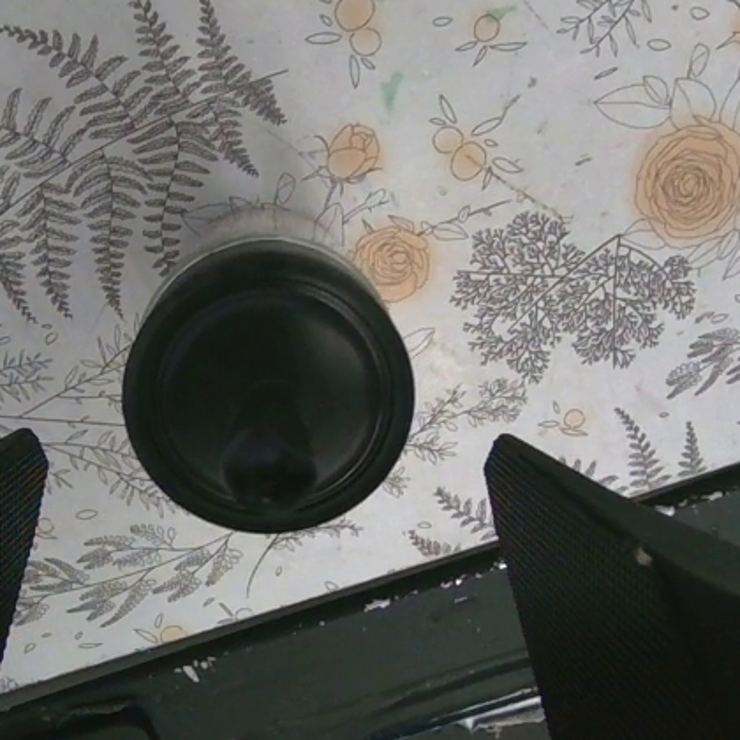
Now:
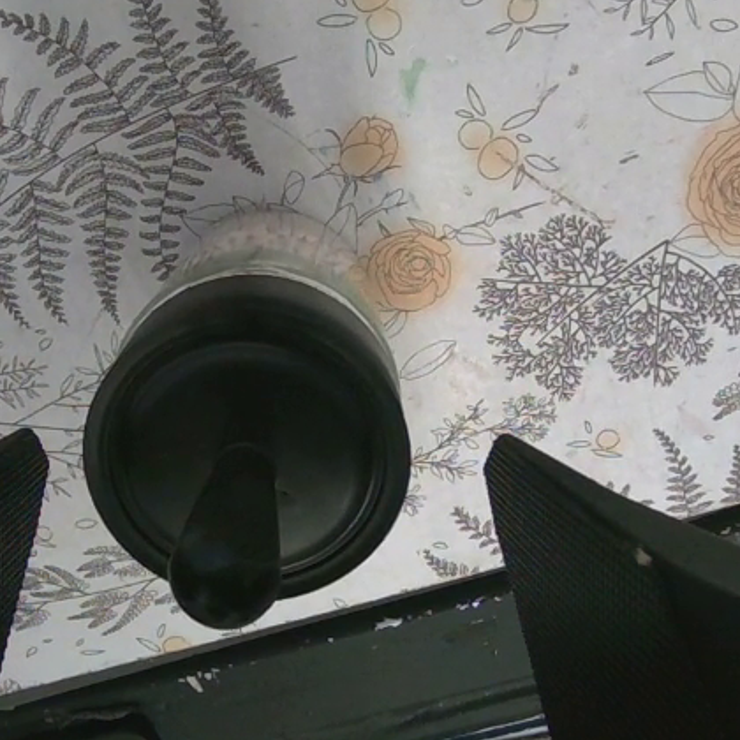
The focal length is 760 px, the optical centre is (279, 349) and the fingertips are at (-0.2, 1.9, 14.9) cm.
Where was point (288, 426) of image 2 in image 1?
[306, 368]
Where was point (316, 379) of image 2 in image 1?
[331, 321]
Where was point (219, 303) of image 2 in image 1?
[244, 257]
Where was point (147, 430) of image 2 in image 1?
[181, 369]
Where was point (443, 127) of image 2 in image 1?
[419, 133]
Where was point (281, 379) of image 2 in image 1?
[300, 321]
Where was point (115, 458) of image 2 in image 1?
[148, 403]
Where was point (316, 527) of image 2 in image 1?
[333, 459]
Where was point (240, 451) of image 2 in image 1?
[266, 386]
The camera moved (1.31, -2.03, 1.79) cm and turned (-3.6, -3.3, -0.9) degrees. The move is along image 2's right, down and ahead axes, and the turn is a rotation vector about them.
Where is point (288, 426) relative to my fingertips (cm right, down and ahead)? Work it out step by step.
Same point in image 1: (306, 368)
Lens distortion: small
Corrected for the turn = (306, 368) rotated by (3.6, 3.3, 0.9) degrees = (350, 321)
Parallax in y = 321 − 426 = -105 px
Pixels from centre = 321 − 349 = -28 px
Depth = (focal length × move down − pixels from centre × move ahead) / parallax = (760 × (-2.03) − (-28) × 1.79) / (-105) = (-1542.8 − (-50.12)) / (-105) = -1492.68 / (-105) = 14.2 cm
Right of the camera = (x − centre x) × depth / focal length = (288 − 279) × 14.2 / 760 = 0.2 cm
Down from the camera = (y − centre y) × depth / focal length = (426 − 349) × 14.2 / 760 = 1.4 cm
Offset = (right, down, depth) − fingertips = (0.2, 1.4, 14.2) − (-0.2, 1.9, 14.9) = (0.4, -0.5, -0.7) cm
Would closing now pinch that exact spot? yes
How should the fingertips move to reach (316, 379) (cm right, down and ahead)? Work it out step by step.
Same point in image 1: (331, 321)
Lens distortion: small
Corrected for the turn = (331, 321) rotated by (3.6, 3.3, 0.9) degrees = (376, 274)
Parallax in y = 274 − 379 = -105 px
Pixels from centre = 274 − 349 = -75 px
Depth = (focal length × move down − pixels from centre × move ahead) / parallax = (760 × (-2.03) − (-75) × 1.79) / (-105) = (-1542.8 − (-134.25)) / (-105) = -1408.55 / (-105) = 13.4 cm
Right of the camera = (x − centre x) × depth / focal length = (316 − 279) × 13.4 / 760 = 0.7 cm
Down from the camera = (y − centre y) × depth / focal length = (379 − 349) × 13.4 / 760 = 0.5 cm
Offset = (right, down, depth) − fingertips = (0.7, 0.5, 13.4) − (-0.2, 1.9, 14.9) = (0.9, -1.4, -1.5) cm
Would closing now pinch that exact spot? no
